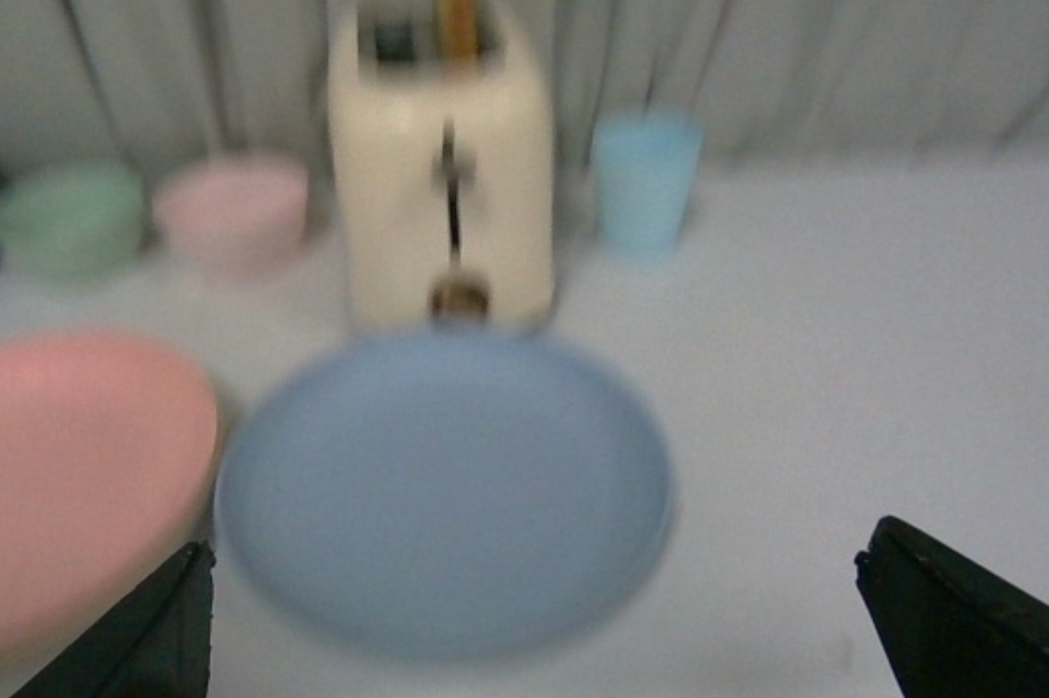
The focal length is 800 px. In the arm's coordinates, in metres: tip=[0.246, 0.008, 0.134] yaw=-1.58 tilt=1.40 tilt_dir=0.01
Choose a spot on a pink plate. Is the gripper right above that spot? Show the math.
Pink plate: at (7, 489)
Spot straight below the gripper: below the image
Gap right in the image ≈ -0.267 m
Gap up in the image ≈ 0.228 m
Image right, in the arm's axes = (cos(yaw), sin(yaw)) = (cos(-1.58), sin(-1.58)) = (-0.009, -1.000)
Image up, in the arm's axes = (-sin(yaw), cos(yaw)) = (1.000, -0.009)
Move = gap right · image right + gap up · image up = -0.267 · (-0.009, -1.000) + 0.228 · (1.000, -0.009) = (0.230, 0.265) m
New position = tip + move = (0.246, 0.008) + (0.230, 0.265) = (0.476, 0.273) m
Distance to move = √(0.230² + 0.265²) = 0.351 m
Lined up (within 0.02 m)? 0.351 ≥ 0.02, so no
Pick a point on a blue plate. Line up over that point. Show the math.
Blue plate: at (447, 493)
Spot straight below the gripper: below the image
Gap right in the image ≈ -0.023 m
Gap up in the image ≈ 0.216 m
Image right, in the arm's axes = (cos(yaw), sin(yaw)) = (cos(-1.58), sin(-1.58)) = (-0.009, -1.000)
Image up, in the arm's axes = (-sin(yaw), cos(yaw)) = (1.000, -0.009)
Move = gap right · image right + gap up · image up = -0.023 · (-0.009, -1.000) + 0.216 · (1.000, -0.009) = (0.216, 0.021) m
New position = tip + move = (0.246, 0.008) + (0.216, 0.021) = (0.462, 0.029) m
Distance to move = √(0.216² + 0.021²) = 0.217 m
Lined up already (within 0.02 m)? 0.217 ≥ 0.02, so no
